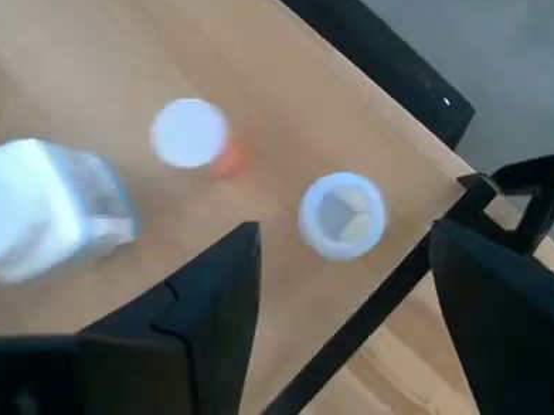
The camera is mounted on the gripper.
Swinging the camera right or left: which one points it more away from the white bottle seen at (19, 204)?
Right
Scanning the image from left to right, would you reach the white bottle seen at (19, 204) before or after the gripper?
Before
